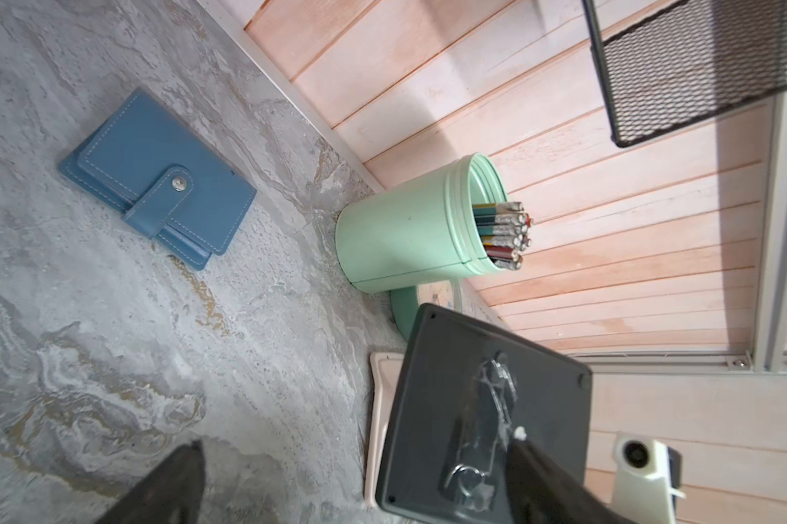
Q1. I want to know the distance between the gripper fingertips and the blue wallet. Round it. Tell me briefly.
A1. Looks like 22 centimeters.

